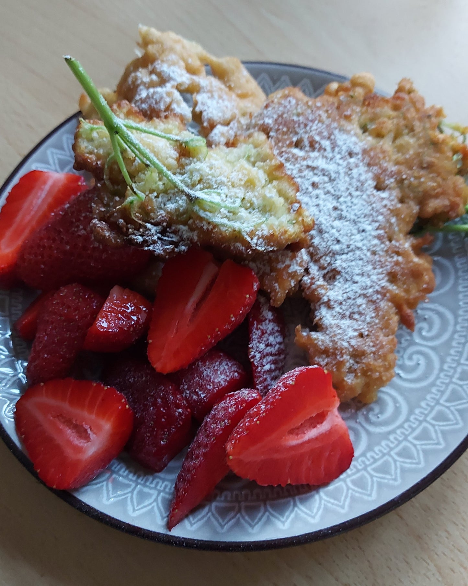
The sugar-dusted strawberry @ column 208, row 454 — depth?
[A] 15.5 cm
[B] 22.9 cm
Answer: [B]
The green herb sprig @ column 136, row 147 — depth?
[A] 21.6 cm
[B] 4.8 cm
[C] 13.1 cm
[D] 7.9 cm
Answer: [A]
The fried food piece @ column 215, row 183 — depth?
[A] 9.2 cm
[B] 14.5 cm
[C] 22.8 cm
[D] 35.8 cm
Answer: [C]
